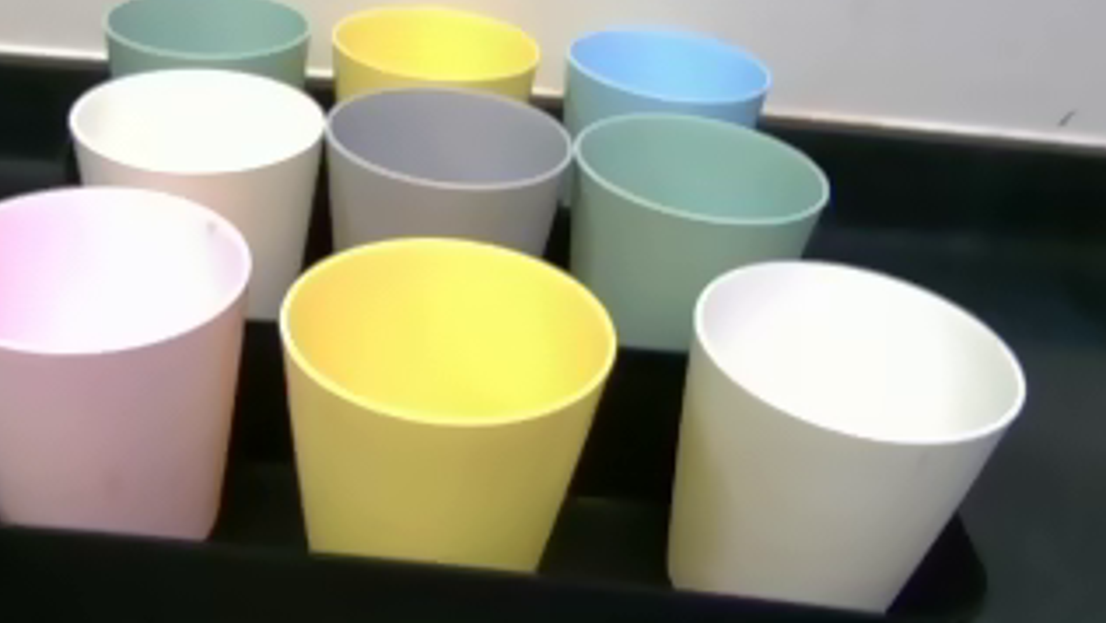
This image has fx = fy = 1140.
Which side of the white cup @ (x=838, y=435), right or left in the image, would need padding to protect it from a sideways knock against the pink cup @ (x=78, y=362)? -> Left
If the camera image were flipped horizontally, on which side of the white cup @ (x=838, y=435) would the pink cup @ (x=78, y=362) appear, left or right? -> Right
